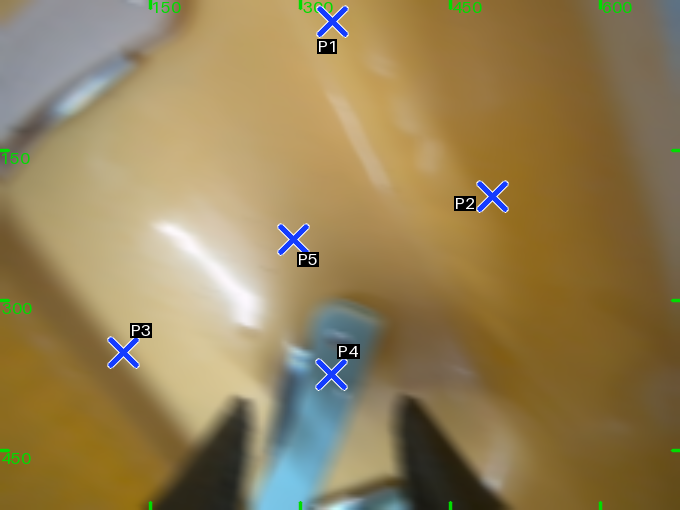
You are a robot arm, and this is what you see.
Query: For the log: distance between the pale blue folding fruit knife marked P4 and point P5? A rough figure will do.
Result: about 4 centimeters
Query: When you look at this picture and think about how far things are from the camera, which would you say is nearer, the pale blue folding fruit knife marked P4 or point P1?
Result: point P1
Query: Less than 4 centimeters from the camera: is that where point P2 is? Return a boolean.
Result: false
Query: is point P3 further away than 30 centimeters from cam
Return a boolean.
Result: false
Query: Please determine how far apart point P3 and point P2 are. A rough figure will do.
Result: about 14 centimeters
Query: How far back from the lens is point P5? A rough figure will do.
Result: about 9 centimeters
